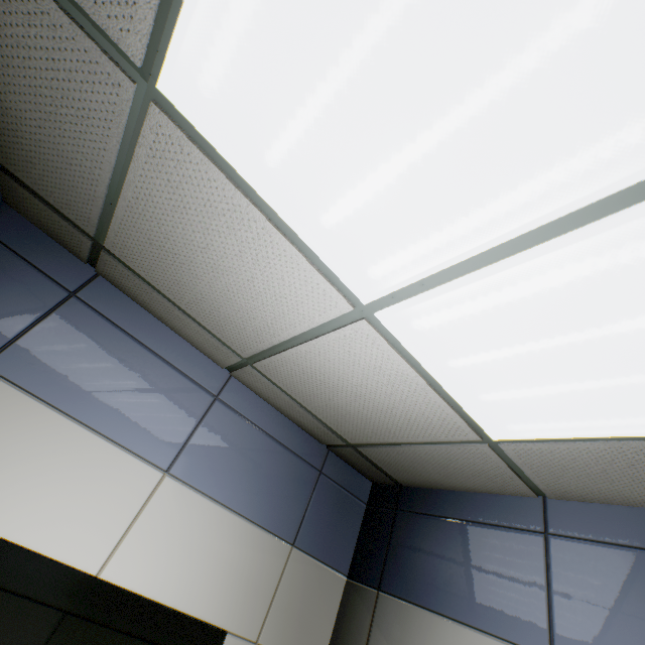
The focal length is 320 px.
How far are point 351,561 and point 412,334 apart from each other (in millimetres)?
2080

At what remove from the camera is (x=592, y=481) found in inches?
60.3

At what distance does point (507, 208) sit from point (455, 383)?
31.6 inches

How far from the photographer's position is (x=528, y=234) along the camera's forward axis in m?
0.85

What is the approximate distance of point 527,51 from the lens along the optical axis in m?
0.61

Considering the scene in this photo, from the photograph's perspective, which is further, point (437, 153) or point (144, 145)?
point (144, 145)

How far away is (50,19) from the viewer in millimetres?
902

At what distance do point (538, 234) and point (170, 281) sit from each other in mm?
1566

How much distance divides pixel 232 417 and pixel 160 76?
5.98 feet

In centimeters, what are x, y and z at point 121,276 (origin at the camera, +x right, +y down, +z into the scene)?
(-113, -26, 180)

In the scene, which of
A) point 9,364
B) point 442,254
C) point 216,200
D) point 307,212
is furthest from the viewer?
point 9,364

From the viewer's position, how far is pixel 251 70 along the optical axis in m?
0.80

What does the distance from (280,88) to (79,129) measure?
33.2 inches

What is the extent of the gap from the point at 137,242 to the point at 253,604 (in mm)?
2127

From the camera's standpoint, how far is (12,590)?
132 centimetres

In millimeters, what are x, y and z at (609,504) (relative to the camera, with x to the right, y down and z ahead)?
(1440, 913, 1619)

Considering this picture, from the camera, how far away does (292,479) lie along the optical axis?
2.30m

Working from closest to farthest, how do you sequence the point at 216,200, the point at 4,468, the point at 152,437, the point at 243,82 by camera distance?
1. the point at 243,82
2. the point at 216,200
3. the point at 4,468
4. the point at 152,437

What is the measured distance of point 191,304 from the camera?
1.74m

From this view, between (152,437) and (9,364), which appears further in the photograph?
(152,437)

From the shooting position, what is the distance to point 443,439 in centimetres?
177

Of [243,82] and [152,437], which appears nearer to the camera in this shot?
[243,82]

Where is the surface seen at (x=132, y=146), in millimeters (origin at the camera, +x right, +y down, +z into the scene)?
(-668, -618, 1134)
